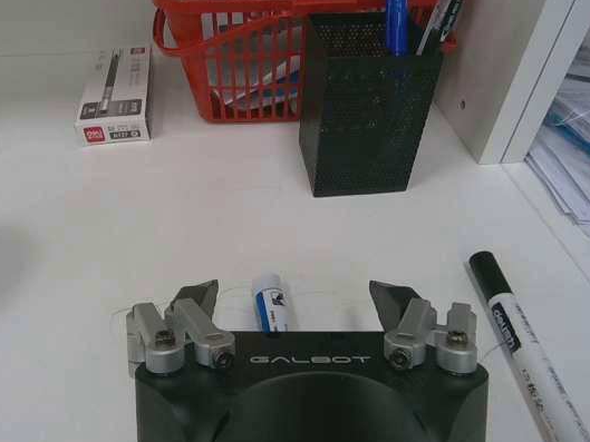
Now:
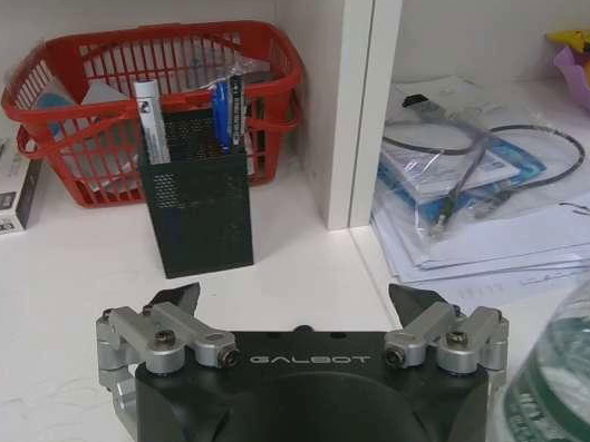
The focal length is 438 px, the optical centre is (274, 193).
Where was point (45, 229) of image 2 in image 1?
[171, 141]
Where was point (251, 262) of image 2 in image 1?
[404, 187]
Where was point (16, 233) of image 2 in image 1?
[141, 142]
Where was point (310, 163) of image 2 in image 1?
[457, 93]
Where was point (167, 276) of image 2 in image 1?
[315, 195]
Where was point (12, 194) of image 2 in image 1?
[138, 101]
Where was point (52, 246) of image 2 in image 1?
[183, 157]
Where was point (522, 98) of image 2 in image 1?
out of view
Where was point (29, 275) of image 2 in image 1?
[164, 182]
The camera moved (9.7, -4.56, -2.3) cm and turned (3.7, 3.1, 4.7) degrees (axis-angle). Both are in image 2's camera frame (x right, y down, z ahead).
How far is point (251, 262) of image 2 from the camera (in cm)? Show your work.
Same point in image 1: (404, 187)
Lens distortion: small
Corrected for the turn = (404, 187) rotated by (-3.7, -3.1, -4.7) degrees = (379, 206)
Shift in x = 379 - 251 = 128 px
Pixels from centre = 379 - 274 = 105 px
Depth = (focal length × move right - pixels from centre × move ahead) / shift = (438 × 9.7 - 105 × (-2.3)) / 128 = (4248.6 - (-241.5)) / 128 = 4490.1 / 128 = 35.1 cm
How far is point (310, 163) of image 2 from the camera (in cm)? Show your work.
Same point in image 1: (457, 93)
Lens distortion: small
Corrected for the turn = (457, 93) rotated by (-3.7, -3.1, -4.7) degrees = (420, 111)
Shift in x = 420 - 310 = 110 px
Pixels from centre = 420 - 274 = 146 px
Depth = (focal length × move right - pixels from centre × move ahead) / shift = (438 × 9.7 - 146 × (-2.3)) / 110 = (4248.6 - (-335.8)) / 110 = 4584.4 / 110 = 41.7 cm
